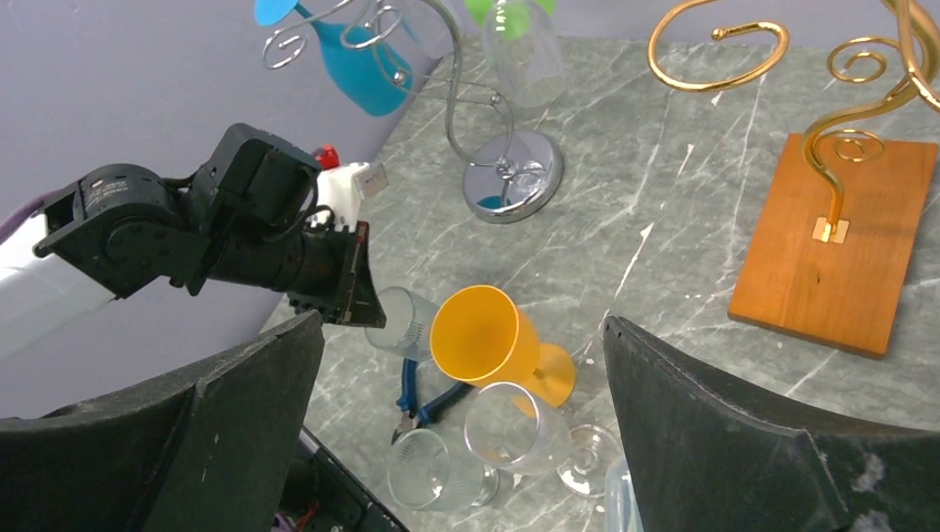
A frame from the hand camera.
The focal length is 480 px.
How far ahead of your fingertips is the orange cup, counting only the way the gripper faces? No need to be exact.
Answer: 15 centimeters
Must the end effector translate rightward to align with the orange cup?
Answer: yes
